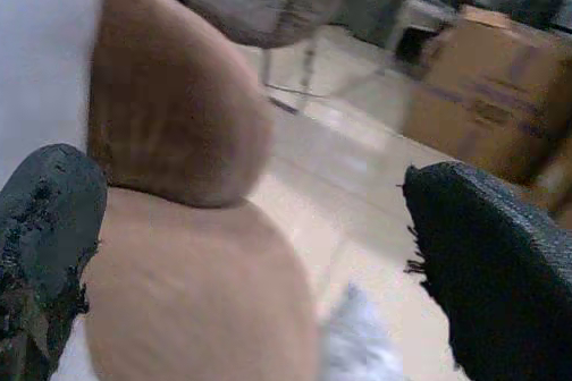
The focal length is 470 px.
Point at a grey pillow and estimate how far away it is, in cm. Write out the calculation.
Location: (361, 379)
Opposite edges: (322, 347), (392, 347)
Size in pixels = 392 - 322 = 70 px
True size: about 9.6 cm
Distance = focal length * true size / size in pixels = 470 * 9.6 / 70 = 64.5 cm
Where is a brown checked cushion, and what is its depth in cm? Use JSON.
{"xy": [202, 324], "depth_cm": 55.4}
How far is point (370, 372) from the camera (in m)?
0.603
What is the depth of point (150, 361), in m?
0.501
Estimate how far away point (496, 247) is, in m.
0.072
